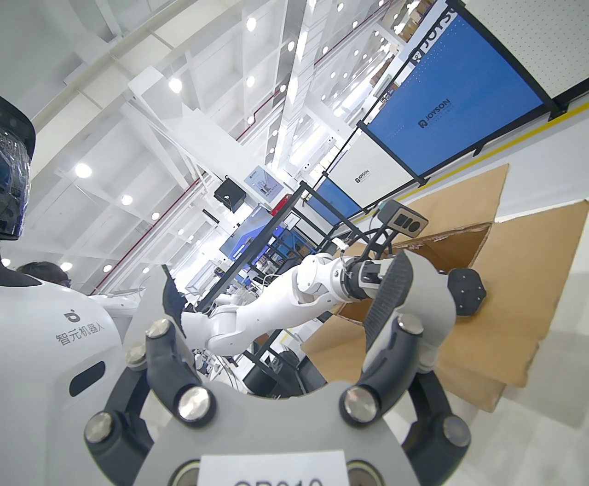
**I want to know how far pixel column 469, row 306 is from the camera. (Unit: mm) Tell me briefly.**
In camera coordinates, pixel column 469, row 306 has a depth of 263 mm.

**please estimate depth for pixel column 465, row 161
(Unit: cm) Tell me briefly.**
Seen from the camera, pixel column 465, row 161 lies at a depth of 213.3 cm.

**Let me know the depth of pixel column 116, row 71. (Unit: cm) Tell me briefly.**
Seen from the camera, pixel column 116, row 71 lies at a depth of 315.1 cm.

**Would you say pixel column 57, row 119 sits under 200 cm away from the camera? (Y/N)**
N.

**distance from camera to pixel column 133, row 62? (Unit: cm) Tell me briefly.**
The z-distance from the camera to pixel column 133, row 62 is 315.6 cm.

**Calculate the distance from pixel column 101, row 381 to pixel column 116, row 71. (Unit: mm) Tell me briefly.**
Between pixel column 101, row 381 and pixel column 116, row 71, the distance is 4730 mm.

